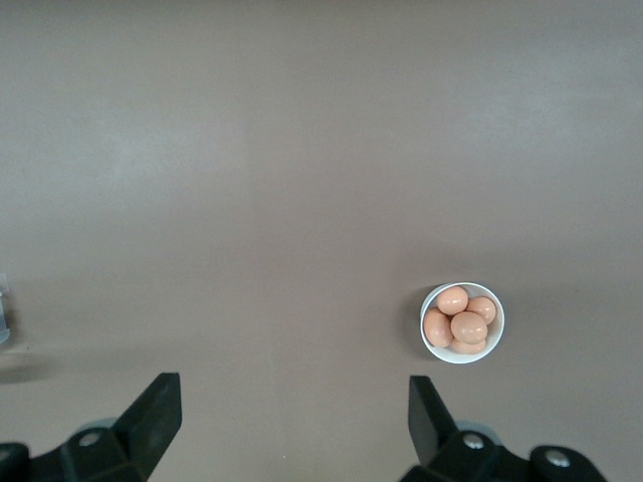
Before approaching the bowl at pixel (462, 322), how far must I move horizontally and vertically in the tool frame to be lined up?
Right 19.9 cm; down 8.8 cm.
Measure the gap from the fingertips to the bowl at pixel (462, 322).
40.8 cm.
